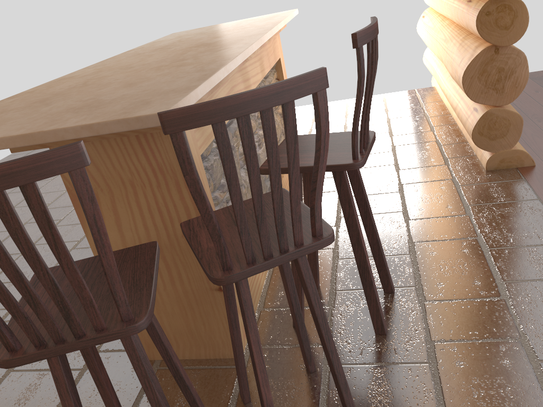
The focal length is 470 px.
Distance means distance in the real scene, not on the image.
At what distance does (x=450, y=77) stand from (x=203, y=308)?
3396 mm

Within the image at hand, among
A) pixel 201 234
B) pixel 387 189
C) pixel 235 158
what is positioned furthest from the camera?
pixel 387 189

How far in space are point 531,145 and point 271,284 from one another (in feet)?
7.96

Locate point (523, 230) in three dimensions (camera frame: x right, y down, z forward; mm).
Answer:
(1424, 151, 2656)

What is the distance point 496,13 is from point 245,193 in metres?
1.92

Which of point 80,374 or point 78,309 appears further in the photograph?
point 80,374

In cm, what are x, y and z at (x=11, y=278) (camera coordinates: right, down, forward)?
(-55, 16, 99)

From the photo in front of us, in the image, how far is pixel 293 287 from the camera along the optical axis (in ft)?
5.69

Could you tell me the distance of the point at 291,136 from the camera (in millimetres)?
1120

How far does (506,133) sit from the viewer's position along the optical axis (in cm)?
327

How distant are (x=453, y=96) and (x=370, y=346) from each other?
2.71 m

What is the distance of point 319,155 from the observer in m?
1.19

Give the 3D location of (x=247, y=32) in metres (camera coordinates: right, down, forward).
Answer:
(-0.15, -1.08, 2.98)

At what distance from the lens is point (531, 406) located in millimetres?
1678

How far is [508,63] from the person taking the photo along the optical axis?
10.0ft

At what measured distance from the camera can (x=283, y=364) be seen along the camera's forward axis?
209 cm

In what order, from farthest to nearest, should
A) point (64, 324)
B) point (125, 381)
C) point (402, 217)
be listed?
point (402, 217) → point (125, 381) → point (64, 324)

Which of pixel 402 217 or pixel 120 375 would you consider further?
pixel 402 217

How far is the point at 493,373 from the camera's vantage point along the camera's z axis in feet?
6.02

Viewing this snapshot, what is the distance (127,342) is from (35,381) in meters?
1.41

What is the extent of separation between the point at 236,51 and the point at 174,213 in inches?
34.3

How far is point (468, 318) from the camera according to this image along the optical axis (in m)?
2.12

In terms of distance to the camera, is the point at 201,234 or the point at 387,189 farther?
the point at 387,189
